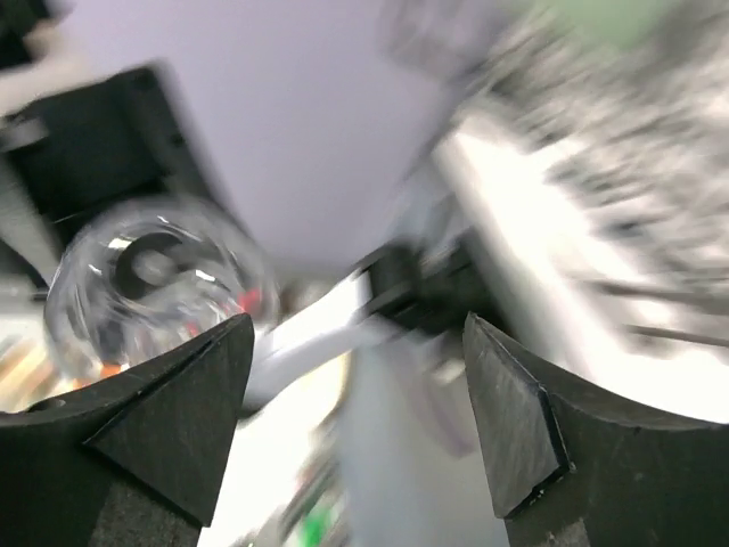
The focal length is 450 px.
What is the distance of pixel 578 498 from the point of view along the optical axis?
2.58 inches

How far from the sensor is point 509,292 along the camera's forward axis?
46.3 centimetres

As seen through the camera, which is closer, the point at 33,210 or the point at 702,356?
the point at 33,210

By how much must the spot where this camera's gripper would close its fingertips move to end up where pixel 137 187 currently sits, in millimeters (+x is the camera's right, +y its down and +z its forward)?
(-112, -60, 72)

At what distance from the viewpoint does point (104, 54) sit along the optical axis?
0.50m

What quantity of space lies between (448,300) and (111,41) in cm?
46.8

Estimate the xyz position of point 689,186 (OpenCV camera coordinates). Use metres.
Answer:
(0.222, -0.059, 0.310)

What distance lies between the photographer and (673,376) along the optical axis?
0.31 meters

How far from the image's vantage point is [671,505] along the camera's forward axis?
5.0cm

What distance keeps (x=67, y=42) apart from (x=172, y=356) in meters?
0.55

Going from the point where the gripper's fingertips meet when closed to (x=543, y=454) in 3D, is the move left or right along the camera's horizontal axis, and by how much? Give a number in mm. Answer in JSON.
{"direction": "right", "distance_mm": 35}

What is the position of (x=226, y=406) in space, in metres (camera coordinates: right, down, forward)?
(-0.040, 0.037, 0.121)

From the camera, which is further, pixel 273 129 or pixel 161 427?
pixel 273 129

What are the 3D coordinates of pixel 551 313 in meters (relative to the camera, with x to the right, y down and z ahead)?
(0.164, 0.039, 0.410)

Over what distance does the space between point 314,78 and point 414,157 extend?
0.624 ft

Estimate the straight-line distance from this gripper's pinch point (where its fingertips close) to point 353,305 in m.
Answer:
0.29

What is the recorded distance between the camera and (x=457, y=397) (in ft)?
1.67

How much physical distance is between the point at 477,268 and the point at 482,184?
103mm

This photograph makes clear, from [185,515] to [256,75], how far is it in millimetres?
558

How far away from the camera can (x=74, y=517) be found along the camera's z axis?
0.07m

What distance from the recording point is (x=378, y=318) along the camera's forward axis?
0.43 m

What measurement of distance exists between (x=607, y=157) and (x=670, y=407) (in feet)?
0.66

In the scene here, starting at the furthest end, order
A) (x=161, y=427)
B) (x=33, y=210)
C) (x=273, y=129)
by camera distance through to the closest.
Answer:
(x=273, y=129), (x=33, y=210), (x=161, y=427)

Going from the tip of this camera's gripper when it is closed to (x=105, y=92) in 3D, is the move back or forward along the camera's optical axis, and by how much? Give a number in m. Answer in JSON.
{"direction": "forward", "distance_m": 0.060}

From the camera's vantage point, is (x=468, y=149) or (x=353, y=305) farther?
(x=468, y=149)

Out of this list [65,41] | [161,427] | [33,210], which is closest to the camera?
[161,427]

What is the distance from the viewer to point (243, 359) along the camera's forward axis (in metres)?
0.14
